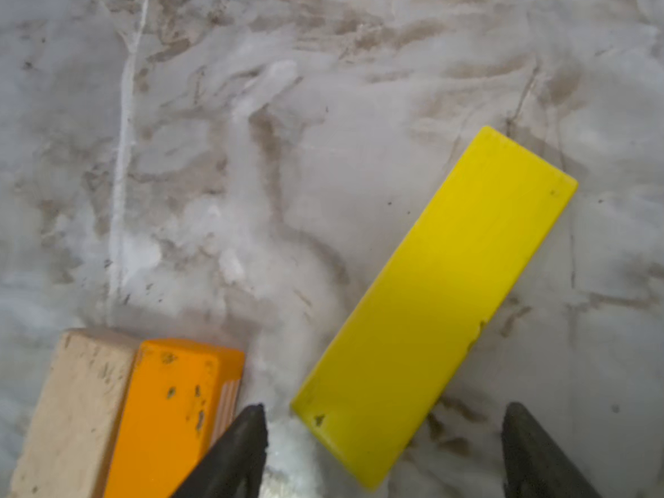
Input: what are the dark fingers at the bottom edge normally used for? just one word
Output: gripping
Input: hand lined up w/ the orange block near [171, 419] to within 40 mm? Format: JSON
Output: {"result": false}
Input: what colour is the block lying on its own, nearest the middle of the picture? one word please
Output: yellow
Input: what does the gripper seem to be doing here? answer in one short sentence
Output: it looks like it's lining up to pick up a block.
